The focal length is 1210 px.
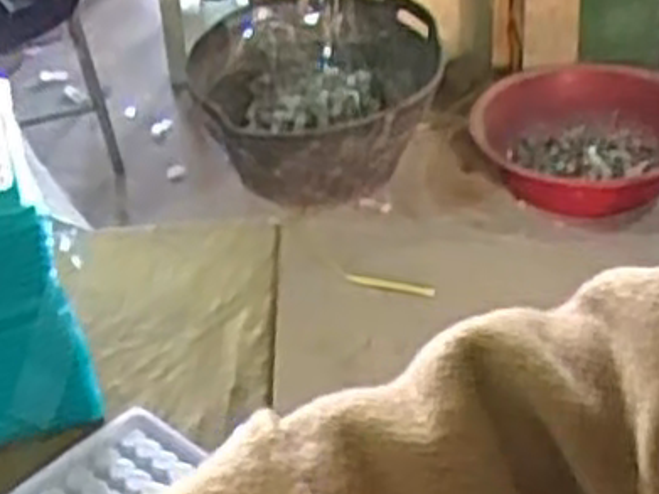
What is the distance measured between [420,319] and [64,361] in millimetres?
1291

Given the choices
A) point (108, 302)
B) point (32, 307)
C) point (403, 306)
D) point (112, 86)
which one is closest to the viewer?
point (32, 307)

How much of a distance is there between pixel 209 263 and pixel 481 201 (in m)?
1.355

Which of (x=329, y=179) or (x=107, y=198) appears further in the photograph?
(x=107, y=198)

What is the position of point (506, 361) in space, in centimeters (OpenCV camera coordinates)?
(4.6, 3.0, 31.6)

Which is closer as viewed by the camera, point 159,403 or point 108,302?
point 159,403

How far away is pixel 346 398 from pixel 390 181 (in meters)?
1.661

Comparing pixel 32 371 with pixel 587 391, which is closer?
pixel 587 391

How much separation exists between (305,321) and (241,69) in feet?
1.541

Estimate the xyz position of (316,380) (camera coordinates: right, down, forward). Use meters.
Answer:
(-0.020, 0.192, 1.735)

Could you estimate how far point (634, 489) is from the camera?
29.6 centimetres

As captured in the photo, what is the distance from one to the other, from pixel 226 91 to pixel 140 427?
4.877ft

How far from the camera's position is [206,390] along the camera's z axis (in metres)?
0.586

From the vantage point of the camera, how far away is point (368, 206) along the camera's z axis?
1.960 metres

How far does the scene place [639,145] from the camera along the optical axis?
1.994 meters

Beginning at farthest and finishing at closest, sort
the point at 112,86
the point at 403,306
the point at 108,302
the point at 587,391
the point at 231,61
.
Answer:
the point at 112,86, the point at 231,61, the point at 403,306, the point at 108,302, the point at 587,391

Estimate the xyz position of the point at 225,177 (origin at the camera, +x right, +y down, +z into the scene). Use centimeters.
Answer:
(-17.9, -11.8, 206.3)

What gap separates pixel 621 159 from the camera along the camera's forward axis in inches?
77.96

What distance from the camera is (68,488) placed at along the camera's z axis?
0.530 m

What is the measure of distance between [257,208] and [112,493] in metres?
1.583

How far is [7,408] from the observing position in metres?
0.534

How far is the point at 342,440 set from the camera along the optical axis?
0.318m

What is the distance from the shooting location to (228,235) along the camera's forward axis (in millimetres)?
677
